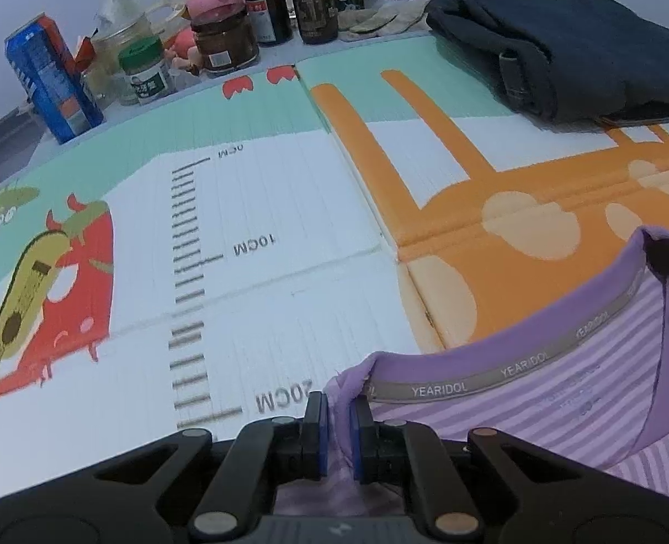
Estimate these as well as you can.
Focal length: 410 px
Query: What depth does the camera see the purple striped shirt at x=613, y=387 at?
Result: Somewhere near 147 mm.
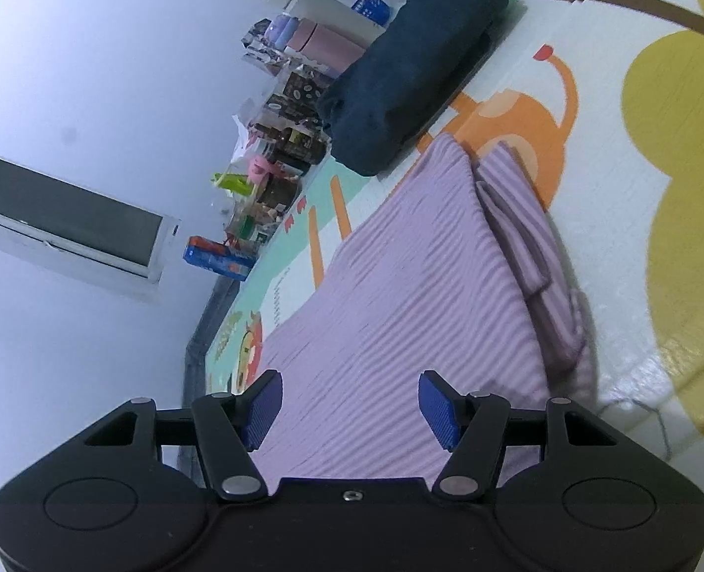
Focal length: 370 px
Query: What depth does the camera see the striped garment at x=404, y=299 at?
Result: Somewhere near 264 mm.
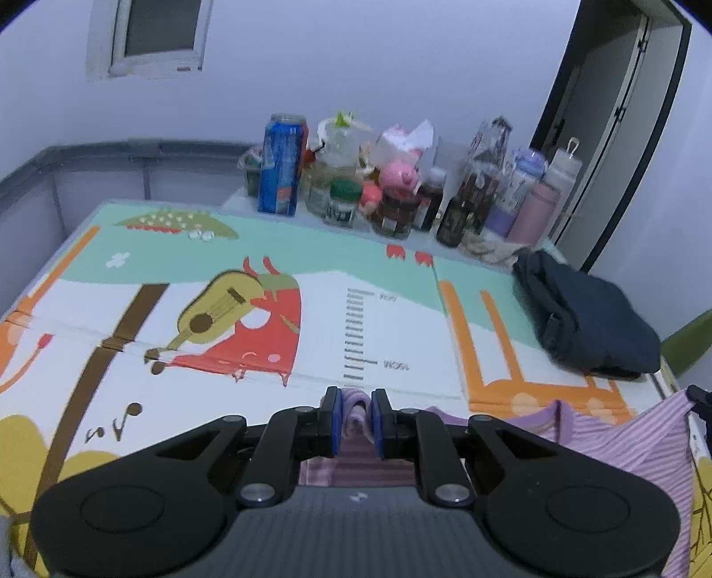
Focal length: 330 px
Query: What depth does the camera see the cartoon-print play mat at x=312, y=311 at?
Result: Somewhere near 378 mm.
